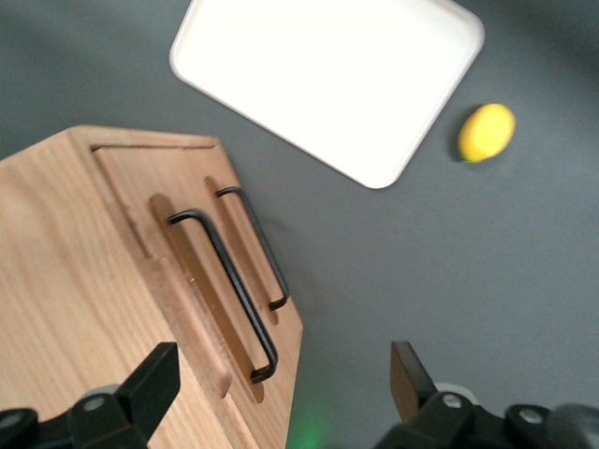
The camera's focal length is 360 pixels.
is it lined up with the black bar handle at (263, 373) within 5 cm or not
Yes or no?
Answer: no
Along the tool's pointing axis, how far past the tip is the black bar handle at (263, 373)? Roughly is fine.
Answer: around 15 cm
